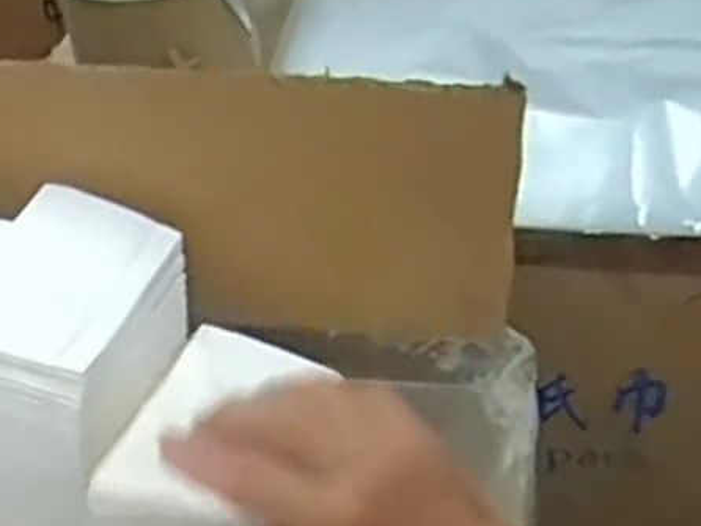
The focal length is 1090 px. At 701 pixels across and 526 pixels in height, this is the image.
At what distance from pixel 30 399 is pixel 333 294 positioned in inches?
6.18

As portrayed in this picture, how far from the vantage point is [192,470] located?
0.385 meters

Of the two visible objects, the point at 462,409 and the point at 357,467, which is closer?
the point at 357,467

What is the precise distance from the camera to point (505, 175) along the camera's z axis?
44.5cm

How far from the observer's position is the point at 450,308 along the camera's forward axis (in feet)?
1.630

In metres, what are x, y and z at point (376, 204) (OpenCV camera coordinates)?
(0.011, -0.025, 0.472)

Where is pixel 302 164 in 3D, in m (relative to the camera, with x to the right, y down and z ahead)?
(-0.021, -0.043, 0.469)

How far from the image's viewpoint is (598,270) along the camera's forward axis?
0.607 metres

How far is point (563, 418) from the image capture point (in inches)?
26.58

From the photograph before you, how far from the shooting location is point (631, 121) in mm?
549

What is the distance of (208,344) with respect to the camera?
46.9cm

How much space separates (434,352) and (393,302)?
0.107 feet

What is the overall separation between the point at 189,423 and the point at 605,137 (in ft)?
0.845

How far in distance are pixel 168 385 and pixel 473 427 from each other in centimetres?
14.8

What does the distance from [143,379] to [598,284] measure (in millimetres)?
278

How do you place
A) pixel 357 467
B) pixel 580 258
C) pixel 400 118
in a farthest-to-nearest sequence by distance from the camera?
pixel 580 258, pixel 400 118, pixel 357 467

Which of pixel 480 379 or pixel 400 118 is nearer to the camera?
pixel 400 118

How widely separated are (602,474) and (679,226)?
22.5 cm

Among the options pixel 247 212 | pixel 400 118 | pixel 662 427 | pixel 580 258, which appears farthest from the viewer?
pixel 662 427

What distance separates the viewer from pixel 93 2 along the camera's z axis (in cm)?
53.8

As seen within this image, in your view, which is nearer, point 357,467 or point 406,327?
point 357,467

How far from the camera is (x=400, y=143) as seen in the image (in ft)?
1.478

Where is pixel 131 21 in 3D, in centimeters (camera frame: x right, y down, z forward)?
(-10.8, -11.9, 53.1)
